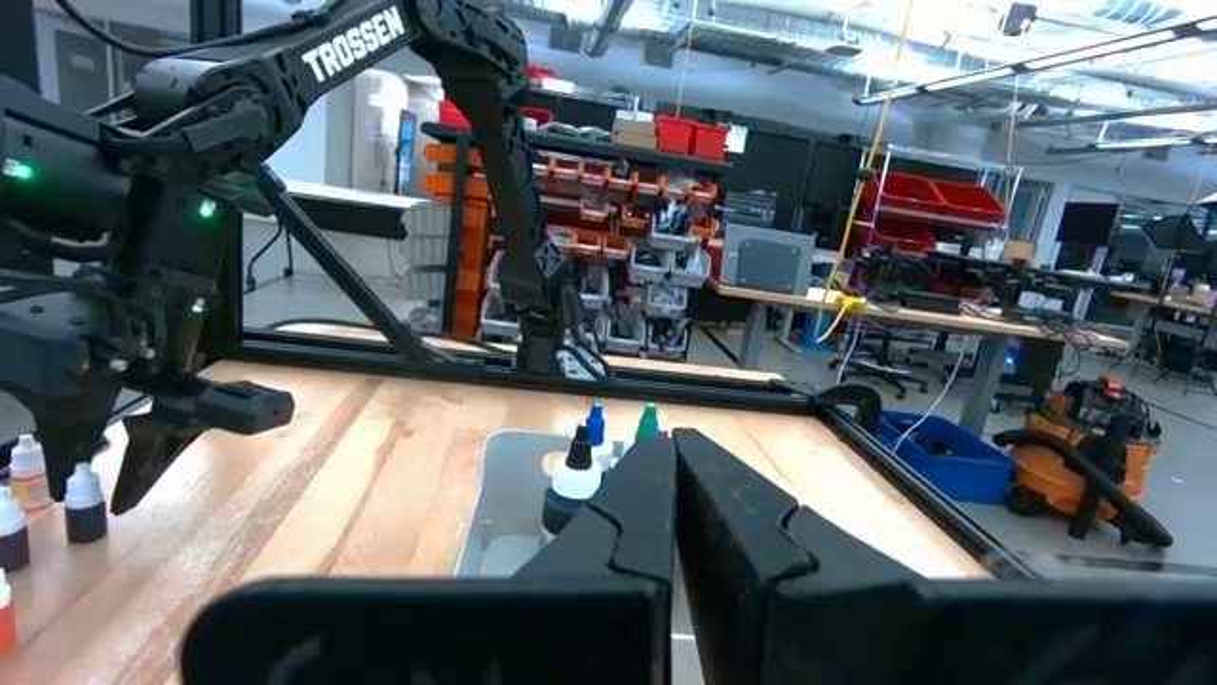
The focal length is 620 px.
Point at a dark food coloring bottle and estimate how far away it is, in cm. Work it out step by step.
Location: (577, 476)
Opposite edges: (546, 538), (591, 452)
Span in the image = sqrt((591 - 546)^2 + (538 - 452)^2) = 97 px
True span: about 5.6 cm
Distance = focal length * true span / span in the image = 620 * 5.6 / 97 = 35.8 cm
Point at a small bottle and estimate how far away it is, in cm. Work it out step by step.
Location: (86, 516)
Opposite edges: (80, 463), (88, 540)
Span in the image = sqrt((88 - 80)^2 + (540 - 463)^2) = 77 px
True span: about 4.8 cm
Distance = focal length * true span / span in the image = 620 * 4.8 / 77 = 38.6 cm
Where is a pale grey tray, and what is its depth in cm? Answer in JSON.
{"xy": [501, 548], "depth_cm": 42.0}
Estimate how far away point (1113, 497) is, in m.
2.312
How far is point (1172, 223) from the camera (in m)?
4.282
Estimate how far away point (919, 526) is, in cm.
54.5
